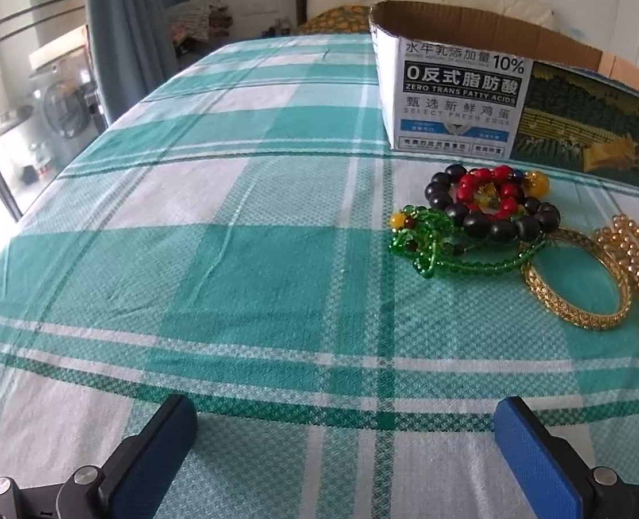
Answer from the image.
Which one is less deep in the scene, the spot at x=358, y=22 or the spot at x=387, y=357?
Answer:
the spot at x=387, y=357
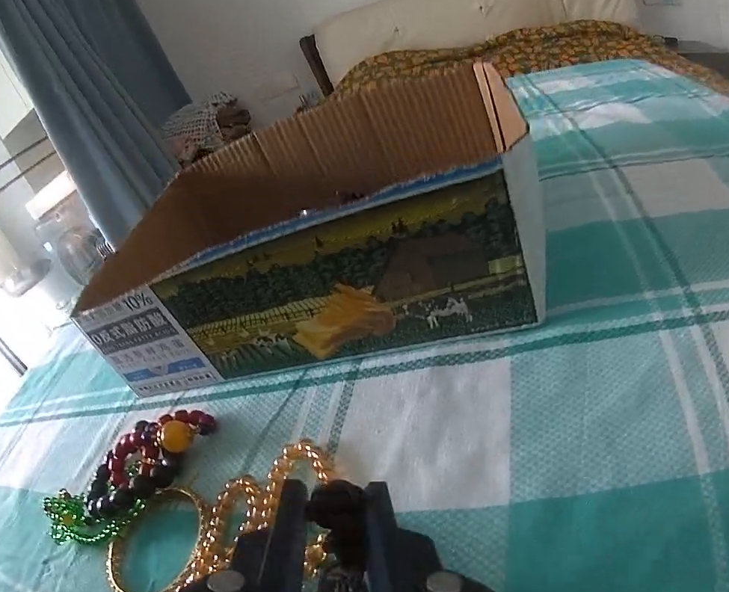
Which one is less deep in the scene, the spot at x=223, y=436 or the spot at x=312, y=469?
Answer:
the spot at x=312, y=469
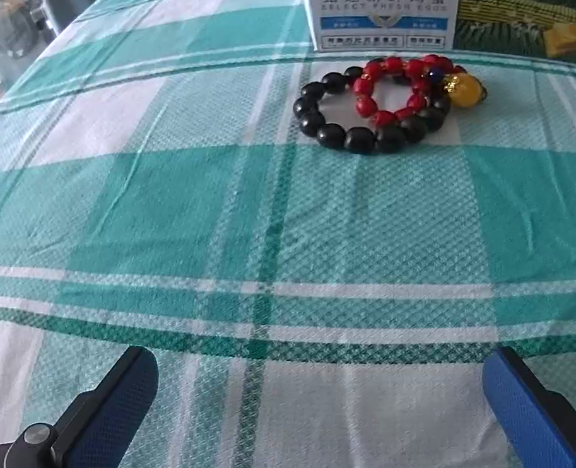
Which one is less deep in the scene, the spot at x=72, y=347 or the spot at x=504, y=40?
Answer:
the spot at x=72, y=347
